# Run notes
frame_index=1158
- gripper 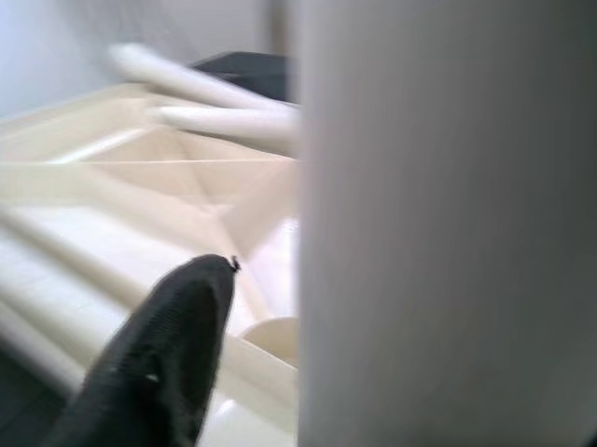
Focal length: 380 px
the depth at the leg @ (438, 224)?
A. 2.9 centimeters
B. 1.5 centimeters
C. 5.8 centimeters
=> C. 5.8 centimeters
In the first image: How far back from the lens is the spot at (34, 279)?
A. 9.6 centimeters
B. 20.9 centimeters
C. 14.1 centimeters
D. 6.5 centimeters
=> B. 20.9 centimeters
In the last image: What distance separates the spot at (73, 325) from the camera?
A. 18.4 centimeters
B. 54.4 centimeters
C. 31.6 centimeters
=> A. 18.4 centimeters
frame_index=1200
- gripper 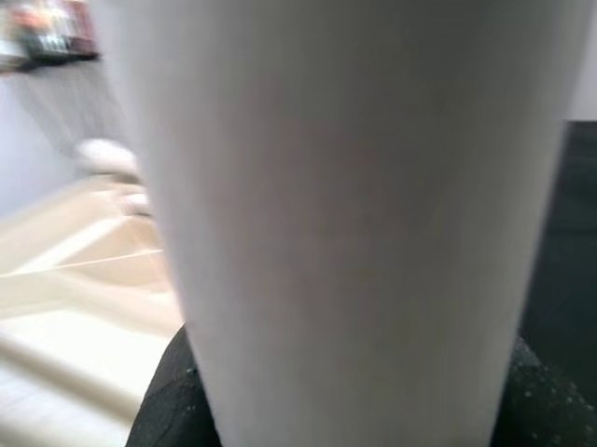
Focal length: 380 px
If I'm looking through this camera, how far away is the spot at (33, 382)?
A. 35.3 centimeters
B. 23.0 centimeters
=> B. 23.0 centimeters
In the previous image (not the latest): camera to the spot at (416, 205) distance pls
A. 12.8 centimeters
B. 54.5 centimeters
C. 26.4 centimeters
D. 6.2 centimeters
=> D. 6.2 centimeters
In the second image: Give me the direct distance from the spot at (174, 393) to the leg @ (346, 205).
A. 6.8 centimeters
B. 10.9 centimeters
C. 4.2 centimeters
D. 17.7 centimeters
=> C. 4.2 centimeters
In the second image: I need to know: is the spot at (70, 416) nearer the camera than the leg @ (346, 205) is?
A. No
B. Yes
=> A. No
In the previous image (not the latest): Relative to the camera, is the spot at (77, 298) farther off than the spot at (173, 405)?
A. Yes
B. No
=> A. Yes
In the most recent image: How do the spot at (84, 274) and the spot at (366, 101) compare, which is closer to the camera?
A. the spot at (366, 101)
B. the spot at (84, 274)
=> A. the spot at (366, 101)
